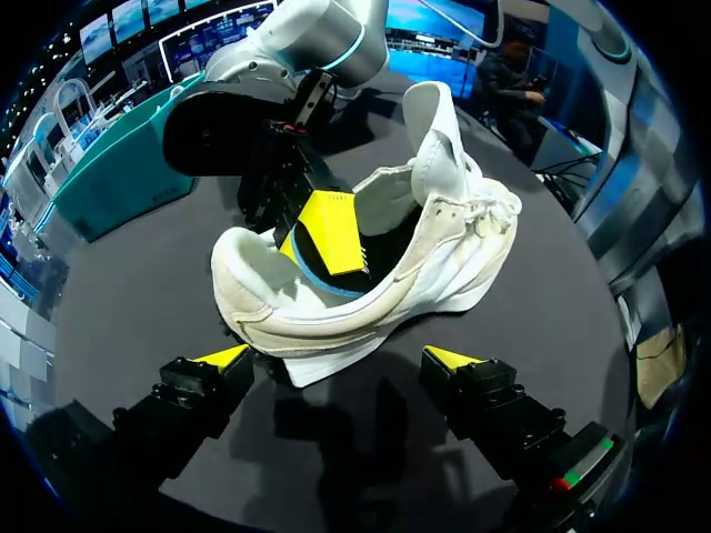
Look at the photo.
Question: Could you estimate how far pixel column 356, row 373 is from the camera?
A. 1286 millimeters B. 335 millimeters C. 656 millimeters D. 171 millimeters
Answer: D

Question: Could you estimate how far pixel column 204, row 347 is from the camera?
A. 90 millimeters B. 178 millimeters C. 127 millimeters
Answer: B

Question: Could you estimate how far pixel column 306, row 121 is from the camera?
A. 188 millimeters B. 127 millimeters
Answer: B

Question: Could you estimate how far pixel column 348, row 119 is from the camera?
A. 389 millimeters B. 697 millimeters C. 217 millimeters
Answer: A

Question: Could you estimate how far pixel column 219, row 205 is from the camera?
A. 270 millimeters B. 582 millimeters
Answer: A

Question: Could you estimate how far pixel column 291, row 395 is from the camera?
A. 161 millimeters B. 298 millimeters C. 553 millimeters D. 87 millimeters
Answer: A

